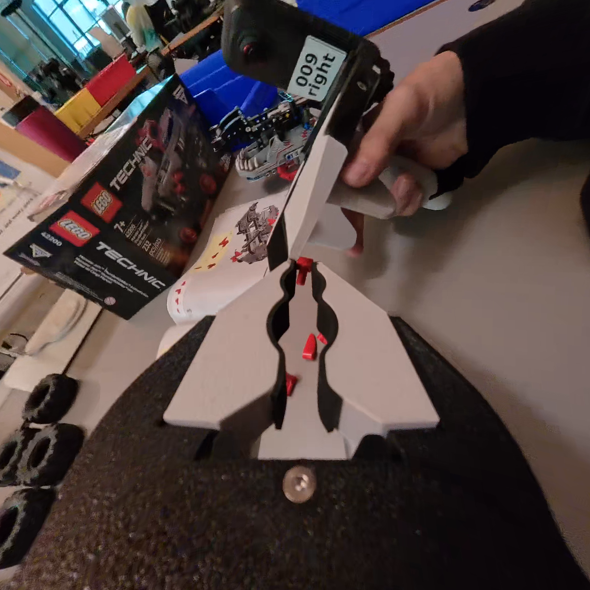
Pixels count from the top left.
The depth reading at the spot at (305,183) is 6 inches.
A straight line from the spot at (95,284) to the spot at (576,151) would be 19 inches long.
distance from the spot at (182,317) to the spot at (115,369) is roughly 4 inches
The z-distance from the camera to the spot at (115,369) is 13 inches.
